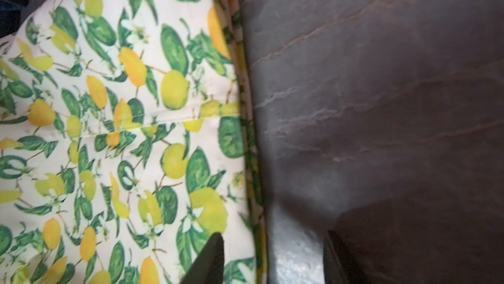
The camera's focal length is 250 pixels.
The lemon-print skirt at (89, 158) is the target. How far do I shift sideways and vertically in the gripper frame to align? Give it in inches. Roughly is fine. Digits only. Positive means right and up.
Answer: -5, -1
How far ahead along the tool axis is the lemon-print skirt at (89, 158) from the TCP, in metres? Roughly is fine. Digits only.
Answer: 0.08
